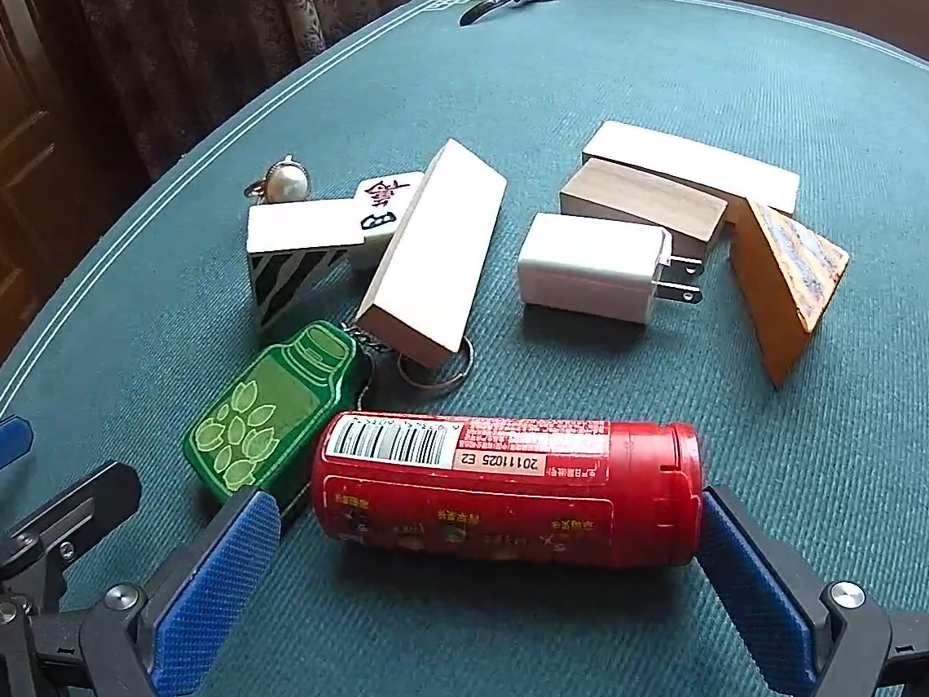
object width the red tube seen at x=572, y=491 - 3.2 cm
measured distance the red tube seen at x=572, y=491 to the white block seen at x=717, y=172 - 14.6 cm
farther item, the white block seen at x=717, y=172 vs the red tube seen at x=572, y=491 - the white block
